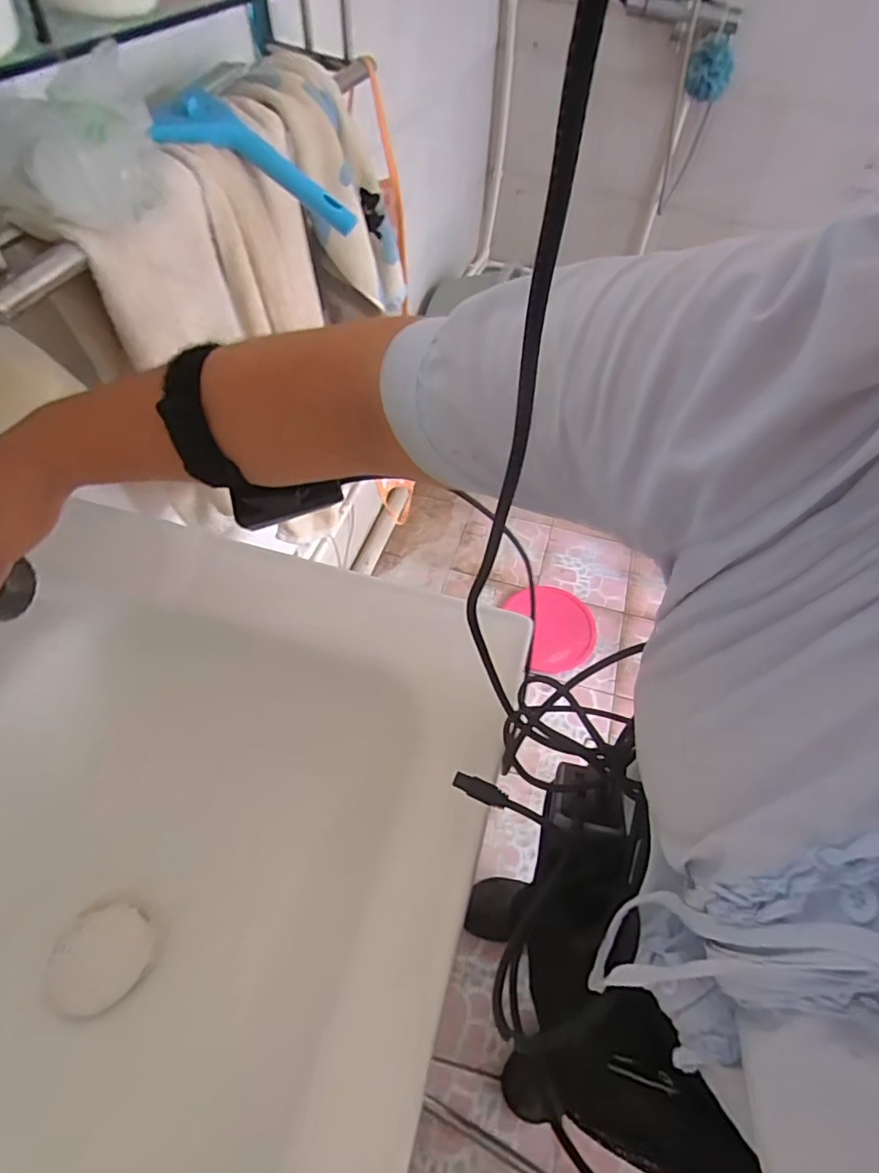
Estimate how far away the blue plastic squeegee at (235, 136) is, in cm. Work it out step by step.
Edges: (152, 117), (357, 219)
Actual size ≈ 19.7 cm
Size in pixels = √((357 - 152)² + (219 - 117)²) = 229 px
Focal length ≈ 560 px
Distance = focal length × actual size / size in pixels = 560 × 19.7 / 229 = 48.2 cm
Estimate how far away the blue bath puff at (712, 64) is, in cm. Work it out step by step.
Edges: (719, 33), (705, 103)
Actual size ≈ 18.1 cm
Size in pixels = √((719 - 705)² + (103 - 33)²) = 71 px
Distance = focal length × actual size / size in pixels = 560 × 18.1 / 71 = 142.8 cm
